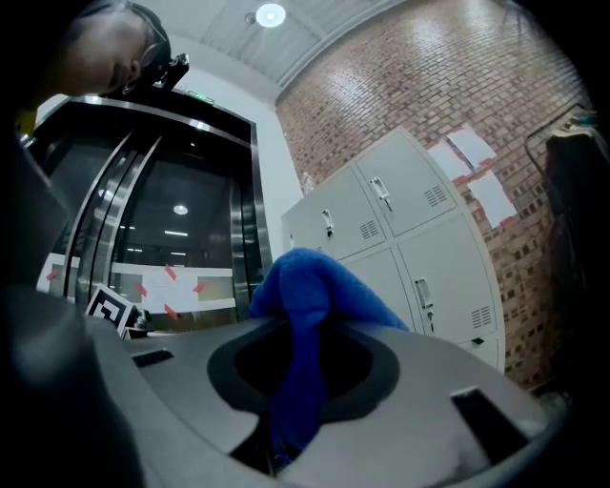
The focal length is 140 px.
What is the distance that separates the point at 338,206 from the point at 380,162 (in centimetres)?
27.8

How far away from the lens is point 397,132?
481mm

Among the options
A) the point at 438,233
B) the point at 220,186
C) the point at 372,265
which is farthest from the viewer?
the point at 220,186

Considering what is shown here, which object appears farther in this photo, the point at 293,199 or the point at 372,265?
the point at 293,199

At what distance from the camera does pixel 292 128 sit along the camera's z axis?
1.803 m

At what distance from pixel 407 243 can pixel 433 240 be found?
0.296 feet

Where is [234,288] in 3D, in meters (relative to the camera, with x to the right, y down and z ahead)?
(-0.441, 0.281, 0.817)

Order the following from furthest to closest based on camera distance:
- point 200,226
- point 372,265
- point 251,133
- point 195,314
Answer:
point 251,133
point 200,226
point 195,314
point 372,265

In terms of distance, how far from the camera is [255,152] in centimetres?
116.7

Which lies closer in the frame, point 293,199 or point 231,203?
point 231,203

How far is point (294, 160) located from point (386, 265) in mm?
1679

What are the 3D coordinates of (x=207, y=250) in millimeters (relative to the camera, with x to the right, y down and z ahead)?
(-615, 44, 793)

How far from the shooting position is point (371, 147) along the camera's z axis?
22.53 inches

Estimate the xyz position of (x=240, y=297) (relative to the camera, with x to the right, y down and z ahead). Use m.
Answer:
(-0.404, 0.339, 0.814)

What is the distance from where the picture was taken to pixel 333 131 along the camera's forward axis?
1.250 metres

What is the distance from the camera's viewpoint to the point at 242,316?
76.6 centimetres

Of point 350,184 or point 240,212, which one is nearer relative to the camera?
point 350,184

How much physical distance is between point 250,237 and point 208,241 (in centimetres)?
27.6

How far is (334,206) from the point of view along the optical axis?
0.698 metres

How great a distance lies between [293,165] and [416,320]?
183.8 centimetres

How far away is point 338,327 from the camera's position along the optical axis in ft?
0.244

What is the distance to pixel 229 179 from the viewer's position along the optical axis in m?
1.120

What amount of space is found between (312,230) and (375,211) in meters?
0.350
